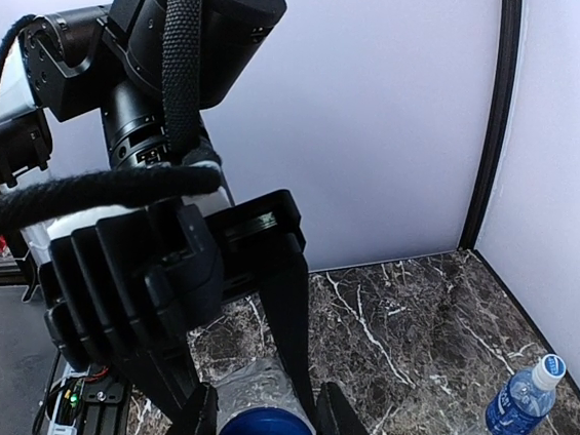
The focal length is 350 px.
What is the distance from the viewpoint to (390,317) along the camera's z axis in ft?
1.924

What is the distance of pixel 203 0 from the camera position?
0.107m

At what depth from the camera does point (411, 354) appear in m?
0.518

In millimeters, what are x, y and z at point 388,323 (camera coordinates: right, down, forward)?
(172, 183, 576)

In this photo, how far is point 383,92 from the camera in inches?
22.63

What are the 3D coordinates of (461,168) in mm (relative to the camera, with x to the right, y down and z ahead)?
(367, -104, 690)

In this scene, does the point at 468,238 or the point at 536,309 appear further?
the point at 468,238

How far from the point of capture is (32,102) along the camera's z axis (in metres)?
0.182

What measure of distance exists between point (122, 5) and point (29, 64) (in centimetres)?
8.3

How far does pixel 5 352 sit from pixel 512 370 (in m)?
0.902

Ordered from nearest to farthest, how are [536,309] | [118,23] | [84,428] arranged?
1. [118,23]
2. [84,428]
3. [536,309]

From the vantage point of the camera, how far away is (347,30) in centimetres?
50.7

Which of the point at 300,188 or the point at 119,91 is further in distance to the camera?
the point at 300,188

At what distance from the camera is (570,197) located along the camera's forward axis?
18.49 inches

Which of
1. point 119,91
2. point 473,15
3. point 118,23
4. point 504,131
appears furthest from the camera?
point 504,131

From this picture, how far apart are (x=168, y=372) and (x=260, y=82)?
1.605 ft

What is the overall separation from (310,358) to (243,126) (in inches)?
15.26

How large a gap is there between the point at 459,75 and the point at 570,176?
27.4 centimetres

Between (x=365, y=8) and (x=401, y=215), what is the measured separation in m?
0.418

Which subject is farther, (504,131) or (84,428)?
(504,131)

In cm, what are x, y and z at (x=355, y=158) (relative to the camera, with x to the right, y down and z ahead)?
(12.1, -10.8, 63.3)

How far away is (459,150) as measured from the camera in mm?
665

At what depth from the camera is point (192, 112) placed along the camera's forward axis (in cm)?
13.4
